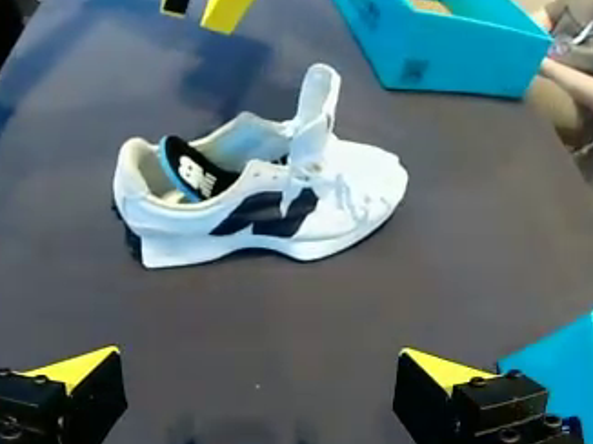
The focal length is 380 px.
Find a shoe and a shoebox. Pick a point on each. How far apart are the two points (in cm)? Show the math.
Shoe: at (284, 188), depth ≈ 32.0 cm
Shoebox: at (435, 24), depth ≈ 43.7 cm
Offset in the image plane ≈ 32.3 cm
Depth offset = 43.7 − 32.0 = 11.7 cm
Straight-line distance = √(offset in the image plane² + depth offset²) = √(32.3² + 11.7²) = 34.4 cm
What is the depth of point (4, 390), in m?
0.061
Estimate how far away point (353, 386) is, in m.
0.312
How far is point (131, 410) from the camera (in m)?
0.290
